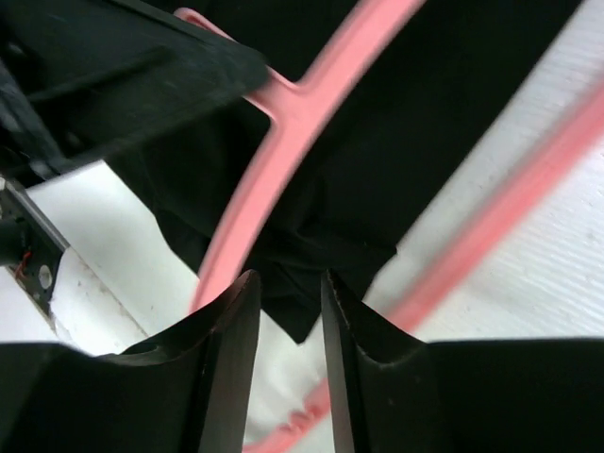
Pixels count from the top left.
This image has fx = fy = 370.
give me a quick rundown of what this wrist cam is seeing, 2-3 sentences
A piece of black fabric lies on a white surface, with smooth pink bars over and beside it. Two dark gripper fingers come in from the bottom edge. Another black mechanical part, out of focus, reaches in from the upper left over one of the pink bars.

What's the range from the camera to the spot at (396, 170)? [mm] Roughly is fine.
about 201 millimeters

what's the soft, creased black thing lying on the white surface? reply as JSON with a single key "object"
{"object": "piece of cloth"}

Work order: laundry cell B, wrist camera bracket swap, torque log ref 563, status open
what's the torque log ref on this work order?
Ref 563

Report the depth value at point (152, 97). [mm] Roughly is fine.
about 130 millimeters

